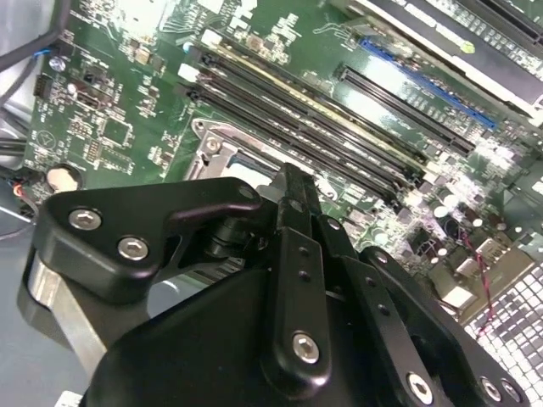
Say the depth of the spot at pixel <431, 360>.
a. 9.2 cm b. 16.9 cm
a
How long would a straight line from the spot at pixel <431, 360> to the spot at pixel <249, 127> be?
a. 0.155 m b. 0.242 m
a
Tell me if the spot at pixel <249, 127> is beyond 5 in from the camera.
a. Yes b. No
a
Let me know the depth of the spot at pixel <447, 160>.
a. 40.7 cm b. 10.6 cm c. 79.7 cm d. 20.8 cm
d
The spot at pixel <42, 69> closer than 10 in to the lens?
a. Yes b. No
a
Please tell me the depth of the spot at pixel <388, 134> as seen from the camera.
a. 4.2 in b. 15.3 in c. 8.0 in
c
